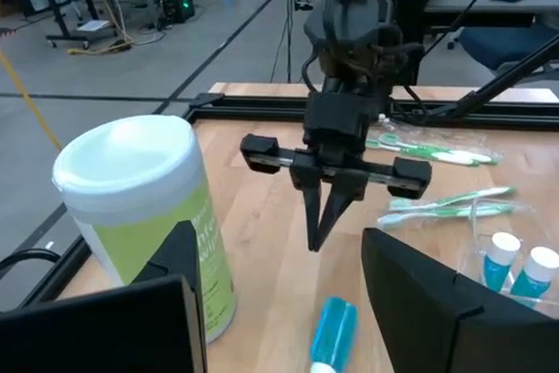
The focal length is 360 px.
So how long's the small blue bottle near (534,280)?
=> ~4.6 cm
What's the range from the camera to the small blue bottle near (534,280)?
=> ~30.4 cm
